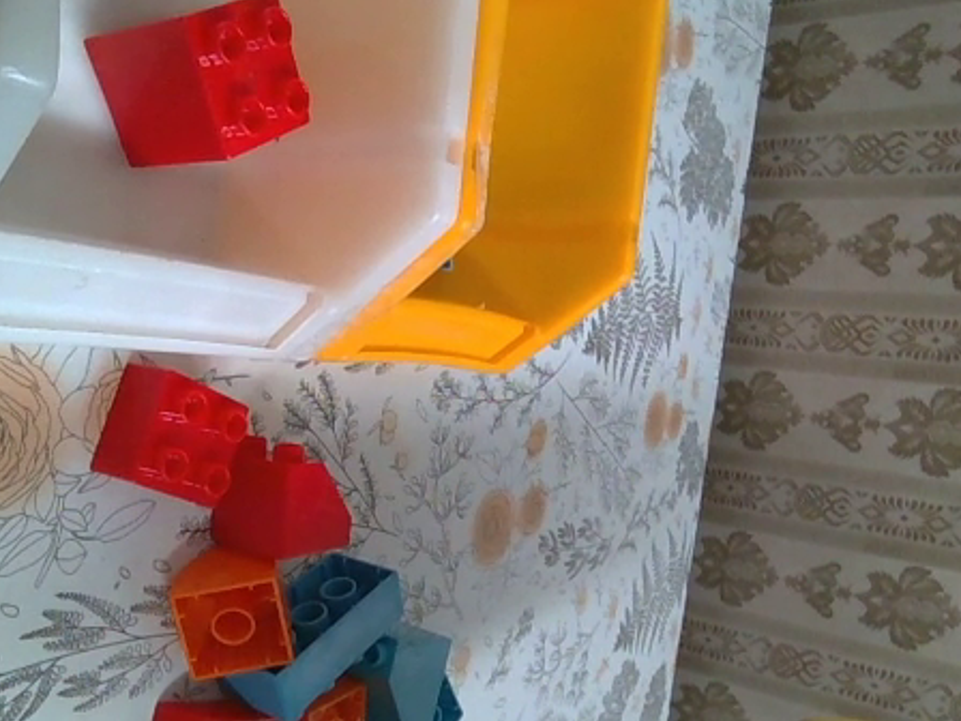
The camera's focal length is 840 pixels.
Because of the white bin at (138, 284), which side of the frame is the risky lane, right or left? left
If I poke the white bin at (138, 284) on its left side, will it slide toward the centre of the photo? yes
